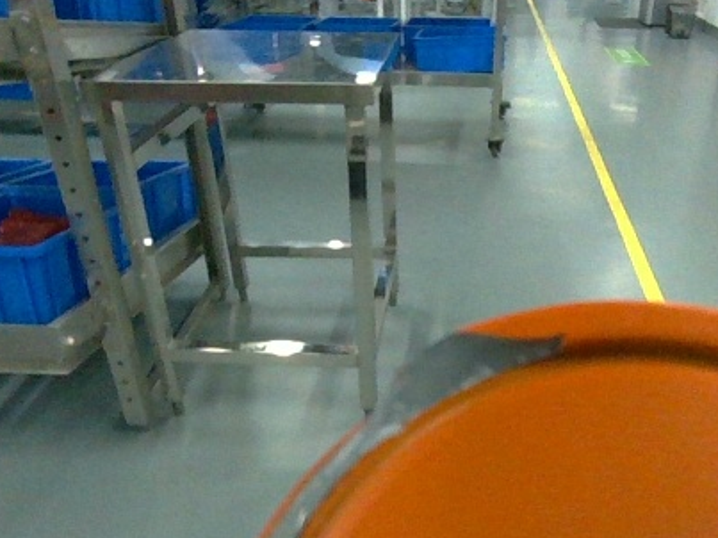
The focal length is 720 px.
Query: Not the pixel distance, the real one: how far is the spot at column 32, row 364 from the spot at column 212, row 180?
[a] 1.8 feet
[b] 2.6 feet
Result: [b] 2.6 feet
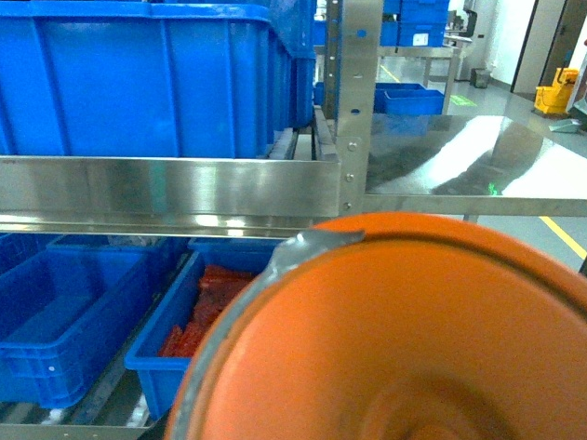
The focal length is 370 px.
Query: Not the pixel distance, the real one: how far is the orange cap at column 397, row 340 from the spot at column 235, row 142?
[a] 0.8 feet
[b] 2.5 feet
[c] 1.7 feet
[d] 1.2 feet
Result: [d] 1.2 feet
